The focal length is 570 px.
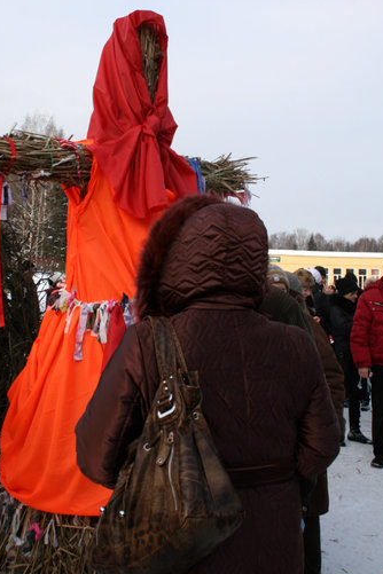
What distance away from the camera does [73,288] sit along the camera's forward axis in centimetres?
334

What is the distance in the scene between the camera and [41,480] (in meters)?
3.05

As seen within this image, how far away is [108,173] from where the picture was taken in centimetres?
306

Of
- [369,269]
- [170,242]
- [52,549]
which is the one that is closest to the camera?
[170,242]

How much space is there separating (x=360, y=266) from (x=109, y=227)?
40132mm

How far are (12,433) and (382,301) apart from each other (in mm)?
3800

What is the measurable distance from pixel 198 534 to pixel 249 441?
12.2 inches

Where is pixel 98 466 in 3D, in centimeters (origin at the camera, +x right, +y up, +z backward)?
(-24, -46, -150)

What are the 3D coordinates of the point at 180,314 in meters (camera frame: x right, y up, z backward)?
(-0.03, -0.07, -1.56)

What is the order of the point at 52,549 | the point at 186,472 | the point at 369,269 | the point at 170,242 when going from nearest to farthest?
the point at 186,472
the point at 170,242
the point at 52,549
the point at 369,269

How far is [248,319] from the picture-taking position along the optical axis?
1600 millimetres

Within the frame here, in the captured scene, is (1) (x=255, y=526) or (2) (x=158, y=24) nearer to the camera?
(1) (x=255, y=526)

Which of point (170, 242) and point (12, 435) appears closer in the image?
point (170, 242)

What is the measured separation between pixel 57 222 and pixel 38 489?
1725 cm

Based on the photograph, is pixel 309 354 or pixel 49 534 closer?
pixel 309 354

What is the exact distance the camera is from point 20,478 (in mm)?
3118

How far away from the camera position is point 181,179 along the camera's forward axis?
3440 mm

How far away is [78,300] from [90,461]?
1.83 meters

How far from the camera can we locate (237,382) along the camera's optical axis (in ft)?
5.08

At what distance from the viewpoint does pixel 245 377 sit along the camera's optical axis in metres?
1.56

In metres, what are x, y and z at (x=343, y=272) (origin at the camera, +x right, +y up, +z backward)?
(10.66, 1.09, -41.05)

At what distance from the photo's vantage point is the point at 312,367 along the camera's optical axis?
1.68 metres

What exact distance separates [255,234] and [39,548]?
236cm
